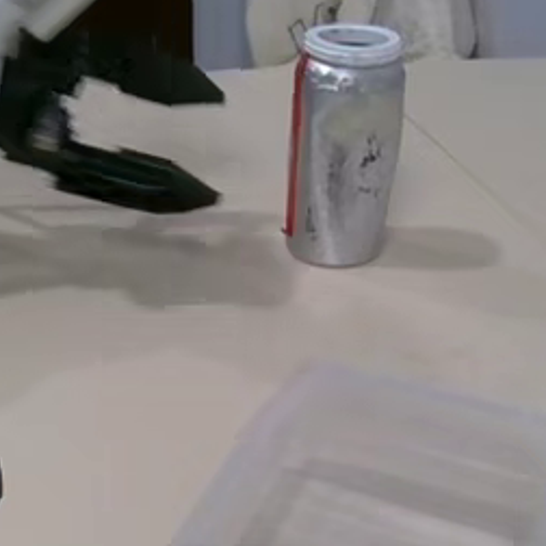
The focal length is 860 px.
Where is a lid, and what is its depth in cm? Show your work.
Location: (343, 42)
Edge pixels: (304, 45), (401, 45)
Size in pixels = 401 − 304 = 97 px
Real size ≈ 4.4 cm
Depth = focal length × real size / size in pixels = 860 × 4.4 / 97 = 39.0 cm
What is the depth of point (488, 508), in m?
0.293
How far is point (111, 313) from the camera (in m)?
0.387
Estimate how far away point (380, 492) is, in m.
0.297
